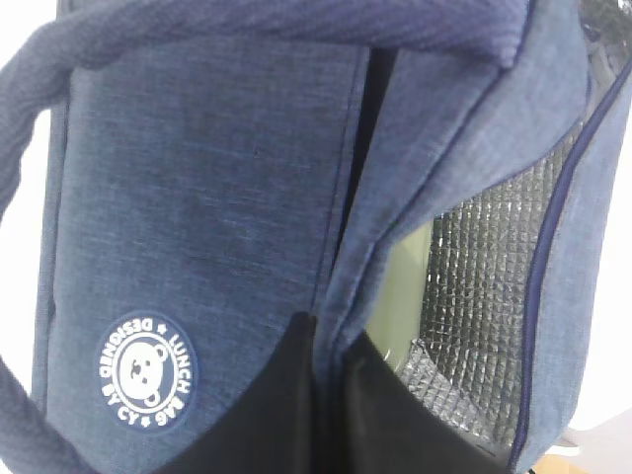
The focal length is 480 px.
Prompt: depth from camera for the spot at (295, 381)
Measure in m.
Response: 0.086 m

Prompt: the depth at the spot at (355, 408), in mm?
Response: 79 mm

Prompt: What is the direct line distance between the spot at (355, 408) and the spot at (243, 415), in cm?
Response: 1.8 cm

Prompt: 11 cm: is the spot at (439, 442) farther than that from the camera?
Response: no

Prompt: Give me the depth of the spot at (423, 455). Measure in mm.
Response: 65 mm

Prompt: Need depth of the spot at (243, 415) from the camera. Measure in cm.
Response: 7.6 cm

